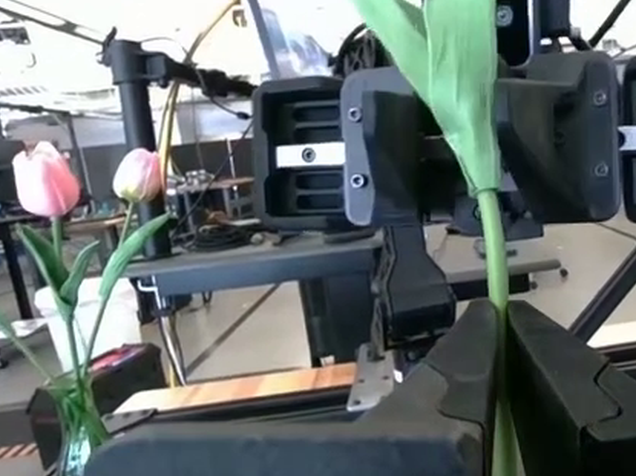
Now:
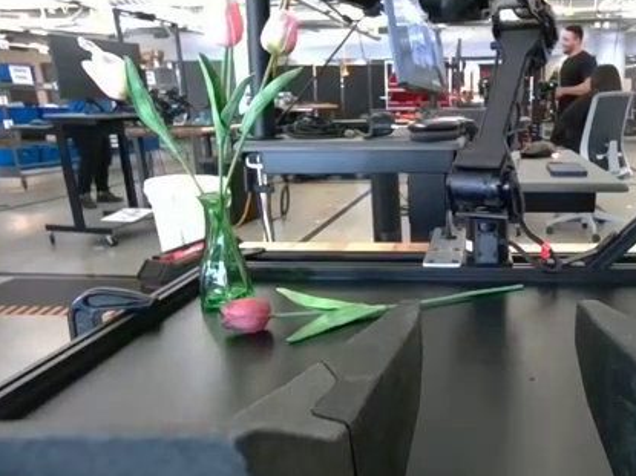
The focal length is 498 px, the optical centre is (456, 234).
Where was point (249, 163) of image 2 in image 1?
[141, 286]
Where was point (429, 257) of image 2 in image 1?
[355, 395]
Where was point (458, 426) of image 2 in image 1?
out of view
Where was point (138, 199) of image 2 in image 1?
[31, 308]
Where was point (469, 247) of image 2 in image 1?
[398, 378]
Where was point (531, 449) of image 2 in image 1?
out of view
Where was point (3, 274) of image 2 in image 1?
out of view
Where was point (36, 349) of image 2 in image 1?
out of view
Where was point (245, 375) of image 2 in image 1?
out of view
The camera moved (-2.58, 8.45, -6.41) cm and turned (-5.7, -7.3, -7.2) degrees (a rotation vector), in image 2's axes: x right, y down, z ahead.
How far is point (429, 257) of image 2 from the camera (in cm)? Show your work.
Same point in image 1: (355, 395)
Lens distortion: small
Without the rotation = (355, 395) rotated by (5.7, 7.3, 7.2) degrees = (406, 330)
Shift in y = 330 - 257 = 73 px
Pixels from centre = 330 - 234 = 96 px
Depth = (focal length × move down - pixels from centre × move ahead) / shift = (498 × 8.45 - 96 × (-6.41)) / 73 = (4208.1 - (-615.36)) / 73 = 4823.46 / 73 = 66.1 cm
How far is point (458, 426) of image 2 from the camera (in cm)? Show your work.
Same point in image 1: out of view, so can't triangulate
Depth ≈ 35.4 cm
